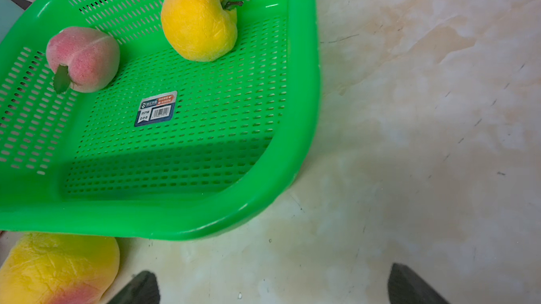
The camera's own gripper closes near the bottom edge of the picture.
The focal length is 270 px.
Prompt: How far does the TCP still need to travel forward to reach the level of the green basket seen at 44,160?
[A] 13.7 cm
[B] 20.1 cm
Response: B

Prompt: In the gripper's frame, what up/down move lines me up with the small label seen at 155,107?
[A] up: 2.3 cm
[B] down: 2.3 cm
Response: B

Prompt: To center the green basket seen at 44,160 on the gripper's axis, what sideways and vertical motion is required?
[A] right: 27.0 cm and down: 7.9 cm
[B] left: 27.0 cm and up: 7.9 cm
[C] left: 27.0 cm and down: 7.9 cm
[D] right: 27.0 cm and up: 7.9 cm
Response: C

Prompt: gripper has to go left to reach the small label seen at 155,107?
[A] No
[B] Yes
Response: B

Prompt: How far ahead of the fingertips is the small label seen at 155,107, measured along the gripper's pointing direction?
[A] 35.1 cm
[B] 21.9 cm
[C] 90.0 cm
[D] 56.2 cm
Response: B

